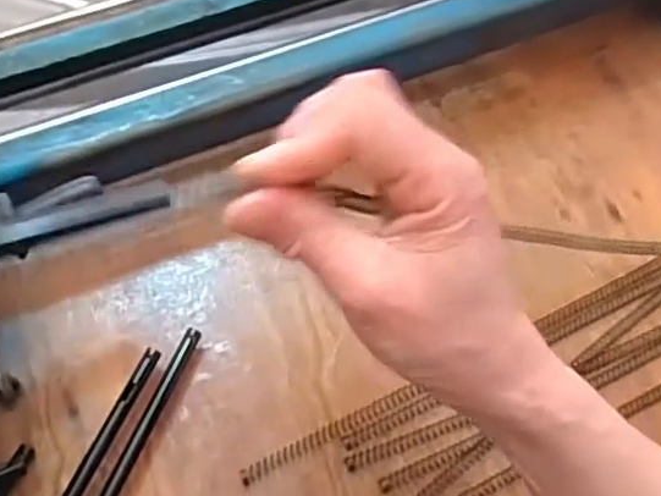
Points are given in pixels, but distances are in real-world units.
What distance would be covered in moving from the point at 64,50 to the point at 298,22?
19.2 centimetres

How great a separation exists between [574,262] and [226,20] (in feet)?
0.85

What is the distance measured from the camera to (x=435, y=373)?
0.25 metres

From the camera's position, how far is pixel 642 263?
1.543 ft

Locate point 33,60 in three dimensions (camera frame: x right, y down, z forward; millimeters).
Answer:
(-160, -101, 376)

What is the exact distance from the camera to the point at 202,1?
403mm

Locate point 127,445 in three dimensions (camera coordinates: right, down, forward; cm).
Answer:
(-10.8, 10.4, 37.2)

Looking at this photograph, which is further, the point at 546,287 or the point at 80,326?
the point at 546,287

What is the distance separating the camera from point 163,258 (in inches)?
16.82

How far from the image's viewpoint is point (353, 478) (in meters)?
0.39

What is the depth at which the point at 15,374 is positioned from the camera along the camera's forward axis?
1.270 ft

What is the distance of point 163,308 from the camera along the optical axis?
0.41 metres

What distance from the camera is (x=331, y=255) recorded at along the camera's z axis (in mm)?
243

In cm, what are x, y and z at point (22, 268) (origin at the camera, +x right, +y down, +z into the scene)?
(-18.3, 1.2, 41.3)

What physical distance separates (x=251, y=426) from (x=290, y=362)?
43mm

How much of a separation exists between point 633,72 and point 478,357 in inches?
14.57

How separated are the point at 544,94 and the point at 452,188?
12.33 inches

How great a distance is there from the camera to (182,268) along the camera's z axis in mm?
425

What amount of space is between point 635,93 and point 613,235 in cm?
11.4

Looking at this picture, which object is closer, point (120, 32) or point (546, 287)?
point (120, 32)
